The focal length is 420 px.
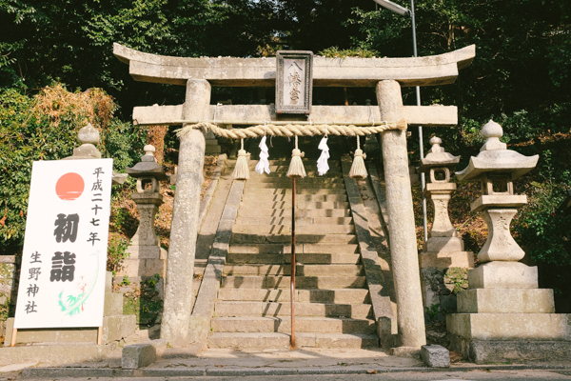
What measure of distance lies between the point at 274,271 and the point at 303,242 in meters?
0.97

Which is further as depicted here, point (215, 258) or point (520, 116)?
point (520, 116)

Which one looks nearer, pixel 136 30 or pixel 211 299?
pixel 211 299

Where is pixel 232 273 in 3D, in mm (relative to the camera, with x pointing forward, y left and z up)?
(7461, 946, -1492)

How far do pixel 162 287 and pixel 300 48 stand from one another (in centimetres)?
1447

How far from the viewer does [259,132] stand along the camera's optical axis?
589 centimetres

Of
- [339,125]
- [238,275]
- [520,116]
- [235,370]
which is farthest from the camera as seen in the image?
[520,116]

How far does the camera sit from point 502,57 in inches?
426

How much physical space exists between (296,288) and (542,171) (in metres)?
6.56

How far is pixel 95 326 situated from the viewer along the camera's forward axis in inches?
201

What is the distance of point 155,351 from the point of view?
4883 mm

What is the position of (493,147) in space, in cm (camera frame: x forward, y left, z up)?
(584, -292, 61)

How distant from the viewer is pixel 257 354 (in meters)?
5.31

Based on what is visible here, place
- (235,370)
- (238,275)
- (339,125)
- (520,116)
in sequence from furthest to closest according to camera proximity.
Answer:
1. (520,116)
2. (238,275)
3. (339,125)
4. (235,370)

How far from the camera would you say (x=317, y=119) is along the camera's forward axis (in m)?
6.08

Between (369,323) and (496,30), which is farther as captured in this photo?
(496,30)

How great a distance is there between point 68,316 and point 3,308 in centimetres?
184

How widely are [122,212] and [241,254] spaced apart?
3616mm

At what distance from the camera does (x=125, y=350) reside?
443 centimetres

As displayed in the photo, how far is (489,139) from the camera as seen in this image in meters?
5.95

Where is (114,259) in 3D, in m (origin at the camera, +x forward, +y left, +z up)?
(7.05, 2.89, -1.17)

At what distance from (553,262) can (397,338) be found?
2.88m

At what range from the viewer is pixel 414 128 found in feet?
42.6
